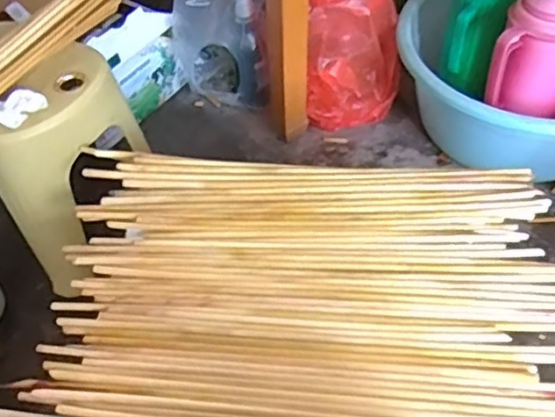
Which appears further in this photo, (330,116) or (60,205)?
(330,116)

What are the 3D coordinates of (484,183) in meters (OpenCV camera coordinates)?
(0.273, -0.032, 0.828)

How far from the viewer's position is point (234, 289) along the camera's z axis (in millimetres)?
742

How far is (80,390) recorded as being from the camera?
663mm

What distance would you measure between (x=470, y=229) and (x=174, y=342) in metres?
0.39

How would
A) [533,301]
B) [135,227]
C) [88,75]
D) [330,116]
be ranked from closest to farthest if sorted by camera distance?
1. [533,301]
2. [135,227]
3. [88,75]
4. [330,116]

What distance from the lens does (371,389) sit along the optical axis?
653mm

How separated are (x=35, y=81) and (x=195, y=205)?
0.993 ft

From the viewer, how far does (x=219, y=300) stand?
731 mm

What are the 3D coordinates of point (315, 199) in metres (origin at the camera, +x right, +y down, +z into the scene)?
(0.049, -0.011, 0.821)

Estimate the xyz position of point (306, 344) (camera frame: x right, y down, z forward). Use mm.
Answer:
(32, 152, 694)

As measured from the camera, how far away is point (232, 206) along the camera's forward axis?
816mm

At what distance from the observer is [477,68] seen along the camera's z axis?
3.739 ft

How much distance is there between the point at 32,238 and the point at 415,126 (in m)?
0.74

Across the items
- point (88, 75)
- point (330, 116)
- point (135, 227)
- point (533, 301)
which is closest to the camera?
point (533, 301)

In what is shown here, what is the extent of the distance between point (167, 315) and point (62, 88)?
0.39m

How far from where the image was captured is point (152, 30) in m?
1.22

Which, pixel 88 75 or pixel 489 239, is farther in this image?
pixel 88 75

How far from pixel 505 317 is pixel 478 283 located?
2.09 inches

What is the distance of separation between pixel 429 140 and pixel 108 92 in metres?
0.63

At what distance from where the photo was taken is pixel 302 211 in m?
0.81

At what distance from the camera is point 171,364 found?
0.68m

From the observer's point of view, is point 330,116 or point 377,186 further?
point 330,116
